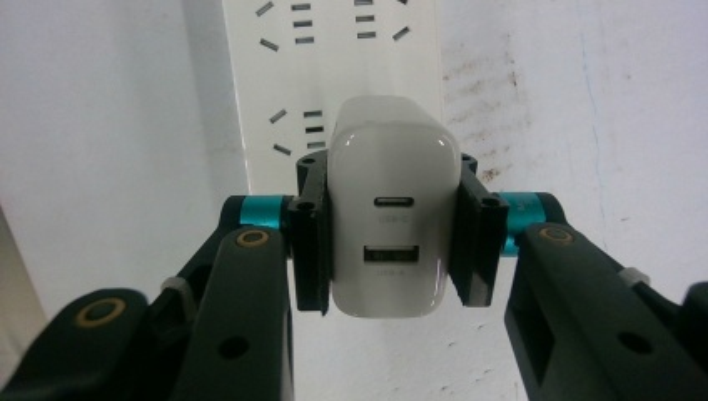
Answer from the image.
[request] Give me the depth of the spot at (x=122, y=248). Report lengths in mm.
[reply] 184
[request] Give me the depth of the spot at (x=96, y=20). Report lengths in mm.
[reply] 166
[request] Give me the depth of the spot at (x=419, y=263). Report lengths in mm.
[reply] 94
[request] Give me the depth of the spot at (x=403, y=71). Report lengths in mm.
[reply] 150
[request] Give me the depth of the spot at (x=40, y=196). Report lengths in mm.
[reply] 177
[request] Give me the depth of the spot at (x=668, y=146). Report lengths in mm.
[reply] 195
